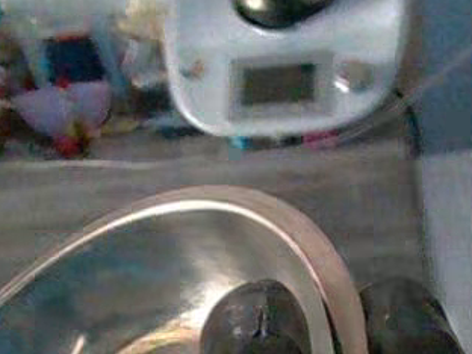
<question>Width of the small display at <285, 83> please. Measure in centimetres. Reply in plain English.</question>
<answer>The breadth of the small display at <285, 83> is about 4.5 centimetres.</answer>
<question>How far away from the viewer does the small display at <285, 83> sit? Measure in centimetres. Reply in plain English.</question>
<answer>The distance from the camera to the small display at <285, 83> is 68.7 centimetres.</answer>
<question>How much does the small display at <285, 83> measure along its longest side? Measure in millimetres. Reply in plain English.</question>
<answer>The longest visible dimension of the small display at <285, 83> is 85 millimetres.</answer>
